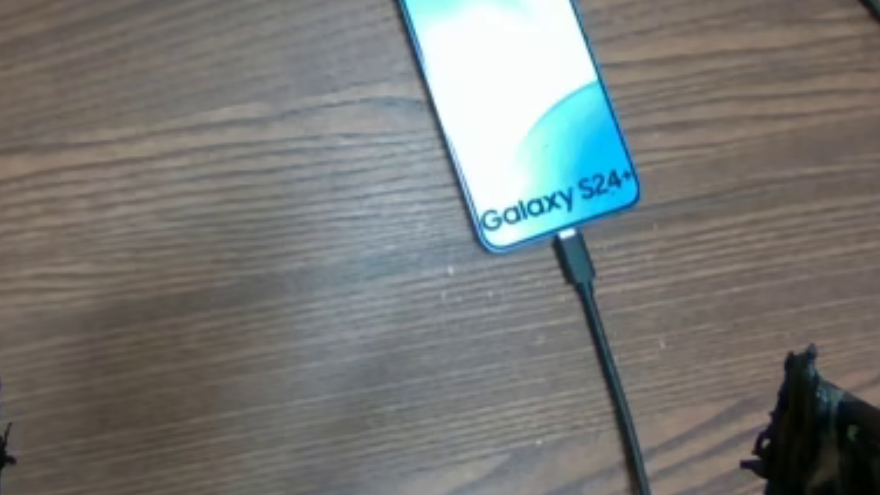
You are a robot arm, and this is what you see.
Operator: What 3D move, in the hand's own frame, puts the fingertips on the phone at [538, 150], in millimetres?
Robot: right: 76, down: 70, forward: 224
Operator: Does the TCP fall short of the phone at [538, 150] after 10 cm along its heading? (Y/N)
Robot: Y.
